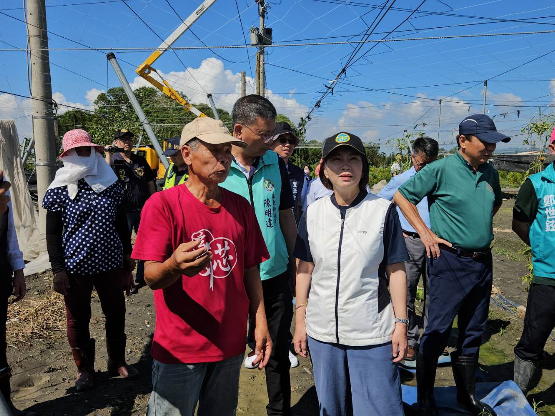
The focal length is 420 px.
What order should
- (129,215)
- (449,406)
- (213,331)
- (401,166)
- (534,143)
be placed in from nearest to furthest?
(213,331)
(449,406)
(534,143)
(129,215)
(401,166)

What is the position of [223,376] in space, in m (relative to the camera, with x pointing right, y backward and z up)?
(-0.25, -2.03, -0.81)

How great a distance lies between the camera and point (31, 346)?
4242 millimetres

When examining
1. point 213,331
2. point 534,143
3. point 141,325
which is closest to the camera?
point 213,331

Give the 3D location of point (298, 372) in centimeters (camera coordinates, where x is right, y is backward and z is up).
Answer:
(19, -370, -146)

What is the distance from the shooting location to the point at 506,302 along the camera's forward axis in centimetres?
510

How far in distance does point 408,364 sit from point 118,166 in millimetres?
4206

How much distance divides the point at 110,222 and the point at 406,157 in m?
7.40

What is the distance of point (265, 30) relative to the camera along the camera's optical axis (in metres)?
11.4

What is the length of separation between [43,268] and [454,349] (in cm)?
601

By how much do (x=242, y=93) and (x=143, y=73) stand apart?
5156mm

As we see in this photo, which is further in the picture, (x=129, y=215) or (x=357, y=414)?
(x=129, y=215)

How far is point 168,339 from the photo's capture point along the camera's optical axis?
6.19 feet

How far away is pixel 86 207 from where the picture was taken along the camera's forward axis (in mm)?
3151

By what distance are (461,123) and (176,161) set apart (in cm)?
265

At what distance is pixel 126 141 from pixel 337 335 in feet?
15.1

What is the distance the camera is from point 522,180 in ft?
84.3

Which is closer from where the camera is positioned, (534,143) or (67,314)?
(67,314)

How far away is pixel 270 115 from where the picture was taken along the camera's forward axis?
2.61 meters

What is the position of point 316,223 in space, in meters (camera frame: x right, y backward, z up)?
(0.21, -2.20, -0.08)

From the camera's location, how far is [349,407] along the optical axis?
2197 mm

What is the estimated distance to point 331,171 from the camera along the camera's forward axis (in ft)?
7.08

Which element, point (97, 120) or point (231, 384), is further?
point (97, 120)
